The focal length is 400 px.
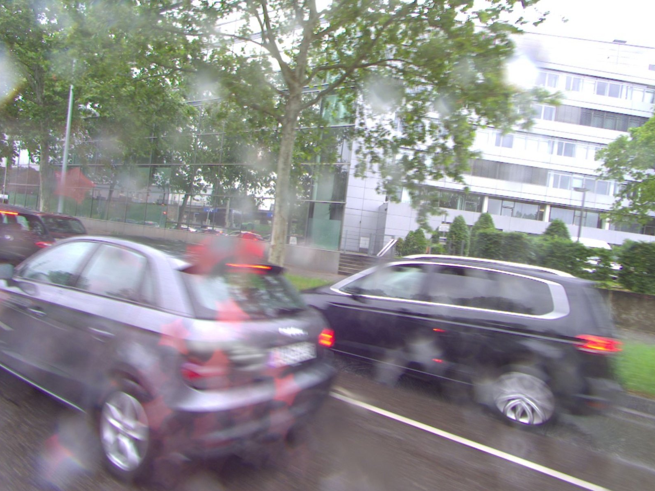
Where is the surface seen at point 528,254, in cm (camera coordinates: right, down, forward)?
(837, 35, 1637)

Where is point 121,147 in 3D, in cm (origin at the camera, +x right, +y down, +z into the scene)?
(-896, -410, 1829)

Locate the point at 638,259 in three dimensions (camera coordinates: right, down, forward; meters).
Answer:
(11.37, 0.49, 14.16)

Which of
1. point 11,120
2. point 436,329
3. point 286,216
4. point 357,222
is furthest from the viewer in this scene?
point 357,222

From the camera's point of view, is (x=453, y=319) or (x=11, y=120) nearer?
(x=453, y=319)

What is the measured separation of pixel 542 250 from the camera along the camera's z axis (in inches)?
722

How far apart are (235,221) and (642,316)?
824 inches

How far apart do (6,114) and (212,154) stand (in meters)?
17.9

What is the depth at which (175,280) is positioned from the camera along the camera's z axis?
8.80 ft

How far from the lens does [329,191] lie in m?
45.2

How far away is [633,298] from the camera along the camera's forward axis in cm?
1385

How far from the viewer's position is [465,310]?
4401 mm

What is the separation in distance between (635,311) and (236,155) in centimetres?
2732

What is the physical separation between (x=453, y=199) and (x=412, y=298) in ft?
153

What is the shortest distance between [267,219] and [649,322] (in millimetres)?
18647

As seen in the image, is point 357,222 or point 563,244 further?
point 357,222

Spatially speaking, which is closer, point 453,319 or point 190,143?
point 453,319

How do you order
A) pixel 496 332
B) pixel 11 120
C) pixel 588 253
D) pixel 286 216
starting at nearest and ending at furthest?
pixel 496 332
pixel 286 216
pixel 588 253
pixel 11 120

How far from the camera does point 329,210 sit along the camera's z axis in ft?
149

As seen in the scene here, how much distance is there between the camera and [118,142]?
59.2ft

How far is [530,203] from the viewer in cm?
4694

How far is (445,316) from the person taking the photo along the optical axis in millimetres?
4475

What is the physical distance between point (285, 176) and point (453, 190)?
37459 millimetres
